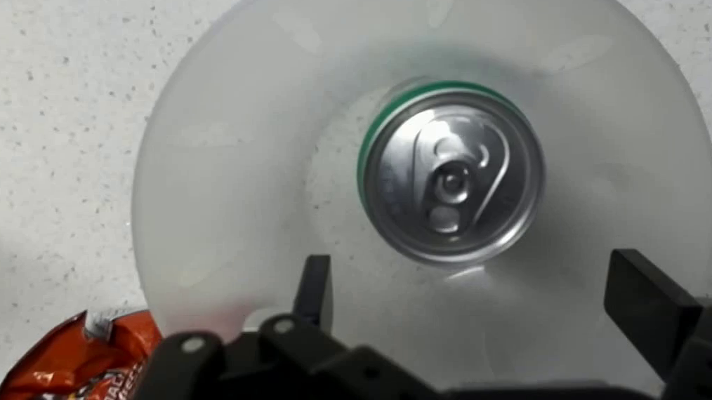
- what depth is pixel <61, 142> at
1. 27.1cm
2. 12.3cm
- 1
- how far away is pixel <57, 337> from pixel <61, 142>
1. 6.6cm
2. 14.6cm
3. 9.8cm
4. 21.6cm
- 3
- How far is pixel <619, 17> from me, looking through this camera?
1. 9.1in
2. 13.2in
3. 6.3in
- 1
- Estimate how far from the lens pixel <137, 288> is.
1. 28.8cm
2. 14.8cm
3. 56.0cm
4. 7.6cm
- 1
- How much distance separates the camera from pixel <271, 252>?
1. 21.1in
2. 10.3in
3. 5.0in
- 2
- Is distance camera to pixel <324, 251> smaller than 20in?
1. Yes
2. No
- 1
